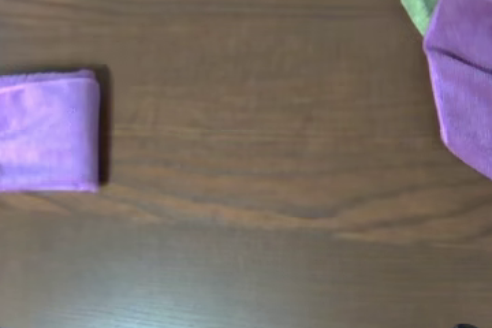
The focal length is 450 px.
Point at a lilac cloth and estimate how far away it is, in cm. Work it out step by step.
Location: (30, 112)
Endpoints: (17, 75), (19, 190)
Size in pixels = √((19 − 17)² + (190 − 75)²) = 115 px
Physical size ≈ 10.8 cm
Distance from the camera = focal length × physical size ÷ size in pixels = 450 × 10.8 ÷ 115 = 42.3 cm
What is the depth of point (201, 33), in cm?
41.5
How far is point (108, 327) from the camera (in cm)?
40.4
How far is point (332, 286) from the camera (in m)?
0.364
